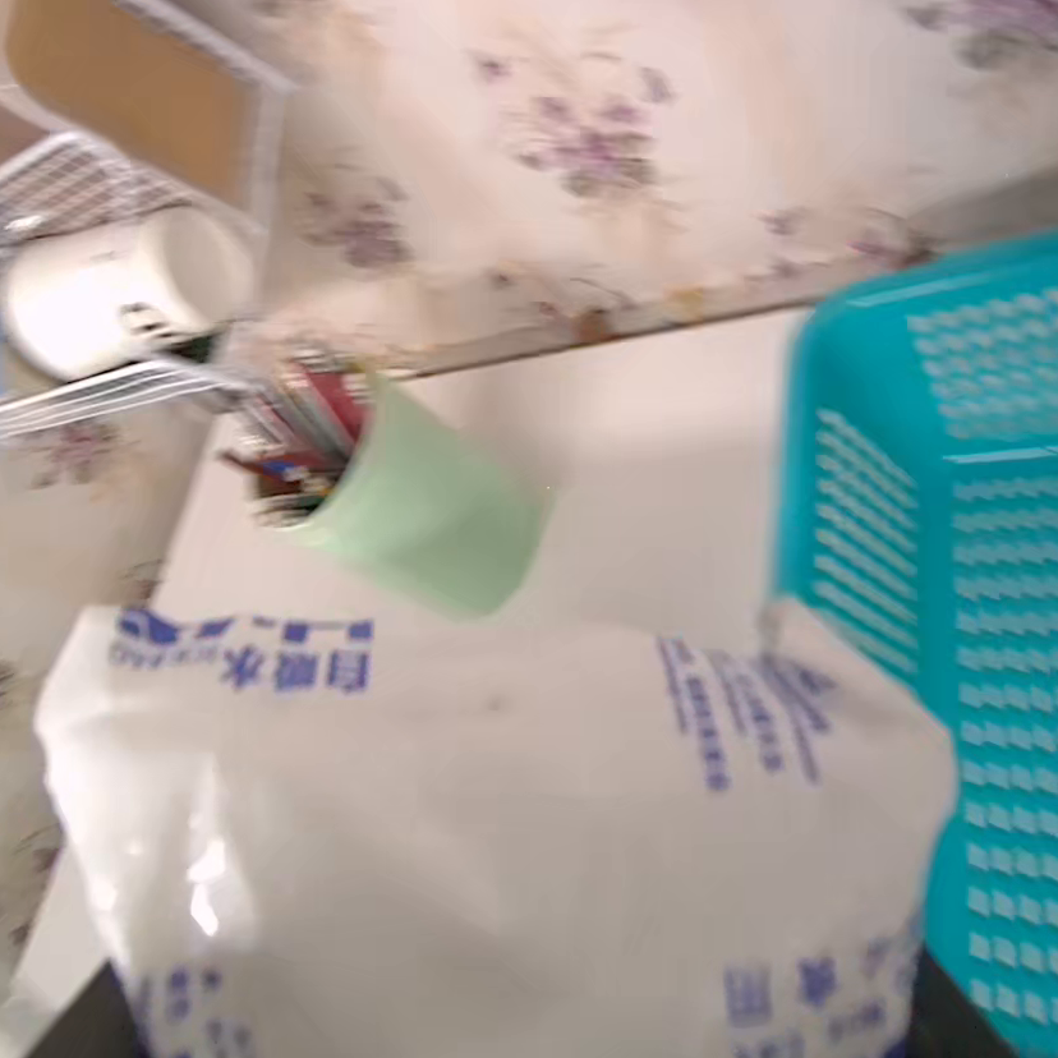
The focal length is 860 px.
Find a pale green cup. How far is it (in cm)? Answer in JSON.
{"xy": [426, 518], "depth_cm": 49.5}
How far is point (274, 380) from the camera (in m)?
0.522
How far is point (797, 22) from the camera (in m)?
0.430
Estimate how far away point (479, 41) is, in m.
0.485
